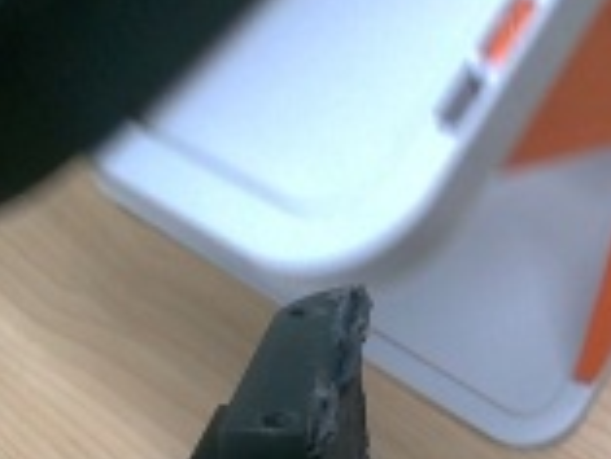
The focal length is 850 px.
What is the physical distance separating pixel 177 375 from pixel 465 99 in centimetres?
24.4

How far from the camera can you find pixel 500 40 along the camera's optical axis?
0.405 feet

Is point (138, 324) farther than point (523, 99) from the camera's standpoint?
Yes

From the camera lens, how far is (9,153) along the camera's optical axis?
14.1 centimetres

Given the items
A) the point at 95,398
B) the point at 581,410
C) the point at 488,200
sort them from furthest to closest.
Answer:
the point at 95,398 > the point at 488,200 > the point at 581,410

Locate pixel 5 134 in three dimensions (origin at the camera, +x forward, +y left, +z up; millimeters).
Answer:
(139, 45, 14)

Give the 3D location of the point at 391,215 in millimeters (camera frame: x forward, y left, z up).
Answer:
(120, -12, 2)

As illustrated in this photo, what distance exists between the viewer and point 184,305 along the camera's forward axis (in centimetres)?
35.3

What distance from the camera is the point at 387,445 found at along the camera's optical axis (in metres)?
0.292

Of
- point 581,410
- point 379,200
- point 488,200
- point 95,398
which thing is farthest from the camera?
point 95,398

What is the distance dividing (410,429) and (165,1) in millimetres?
191

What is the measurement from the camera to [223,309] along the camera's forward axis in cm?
34.4

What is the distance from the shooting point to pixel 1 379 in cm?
38.1

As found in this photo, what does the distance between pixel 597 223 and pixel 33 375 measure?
0.242 m

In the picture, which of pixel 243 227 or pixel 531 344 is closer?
pixel 243 227

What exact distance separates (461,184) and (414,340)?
0.173 m

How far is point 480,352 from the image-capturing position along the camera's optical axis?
0.278 metres

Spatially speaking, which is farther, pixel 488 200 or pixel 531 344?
pixel 488 200

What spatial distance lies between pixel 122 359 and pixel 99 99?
230 mm

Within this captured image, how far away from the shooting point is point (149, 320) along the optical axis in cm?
35.8

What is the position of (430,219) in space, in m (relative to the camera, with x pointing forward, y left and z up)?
(0.122, -0.018, 0.001)

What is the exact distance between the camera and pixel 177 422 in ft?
1.097

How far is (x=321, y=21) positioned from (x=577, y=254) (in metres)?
0.163
